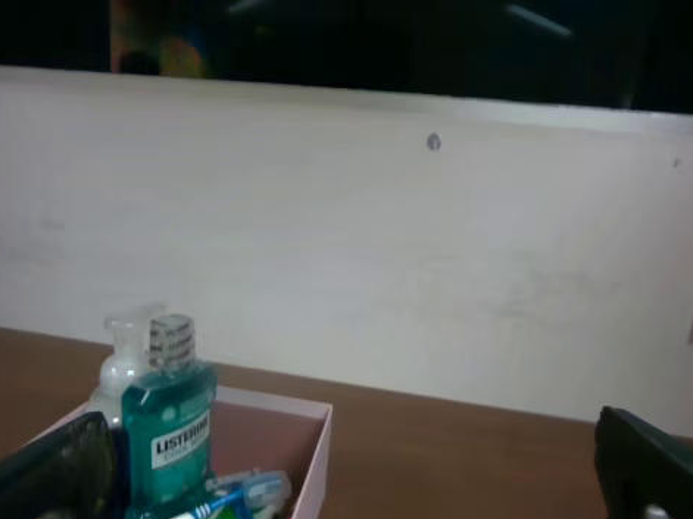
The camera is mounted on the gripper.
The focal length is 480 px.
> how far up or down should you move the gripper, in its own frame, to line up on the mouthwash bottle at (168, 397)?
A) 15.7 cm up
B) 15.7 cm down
B)
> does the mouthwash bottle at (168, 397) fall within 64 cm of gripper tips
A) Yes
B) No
A)
